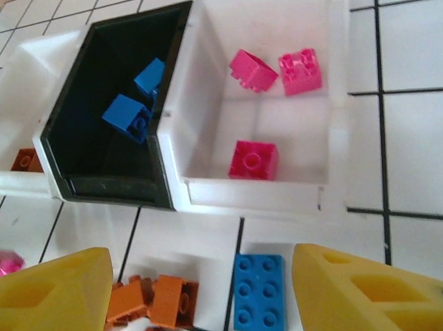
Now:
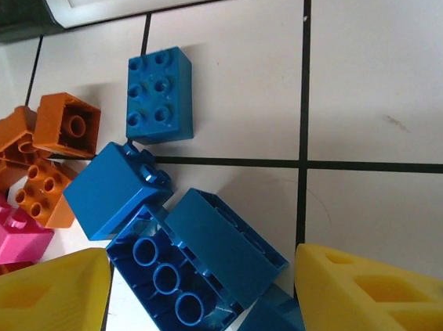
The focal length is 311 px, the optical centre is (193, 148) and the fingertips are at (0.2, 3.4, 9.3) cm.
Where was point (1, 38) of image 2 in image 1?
[114, 203]
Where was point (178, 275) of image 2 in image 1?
out of view
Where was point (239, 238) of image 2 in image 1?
out of view
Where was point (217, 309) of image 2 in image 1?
out of view
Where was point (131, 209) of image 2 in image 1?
out of view
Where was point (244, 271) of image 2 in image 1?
out of view
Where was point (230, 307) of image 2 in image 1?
out of view
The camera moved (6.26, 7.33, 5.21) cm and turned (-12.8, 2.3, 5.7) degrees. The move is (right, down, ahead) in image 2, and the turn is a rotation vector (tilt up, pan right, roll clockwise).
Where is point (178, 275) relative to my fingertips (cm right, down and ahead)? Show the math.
In image 1: out of view, so can't triangulate
Estimated depth ≈ 13.4 cm
Right of the camera = (x − centre x) × depth ÷ focal length = (178 − 193) × 13.4 ÷ 311 = -0.6 cm
Down from the camera = (y − centre y) × depth ÷ focal length = (275 − 148) × 13.4 ÷ 311 = 5.5 cm
Offset = (right, down, depth) − fingertips = (-0.6, 5.5, 13.4) − (0.2, 3.4, 9.3) = (-0.8, 2.1, 4.1) cm
Between the fingers? no
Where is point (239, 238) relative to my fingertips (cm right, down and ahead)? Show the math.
In image 1: out of view, so can't triangulate
Estimated depth ≈ 11.9 cm
Right of the camera = (x − centre x) × depth ÷ focal length = (239 − 193) × 11.9 ÷ 311 = 1.8 cm
Down from the camera = (y − centre y) × depth ÷ focal length = (238 − 148) × 11.9 ÷ 311 = 3.4 cm
Offset = (right, down, depth) − fingertips = (1.8, 3.4, 11.9) − (0.2, 3.4, 9.3) = (1.6, 0.0, 2.6) cm
Between the fingers? no
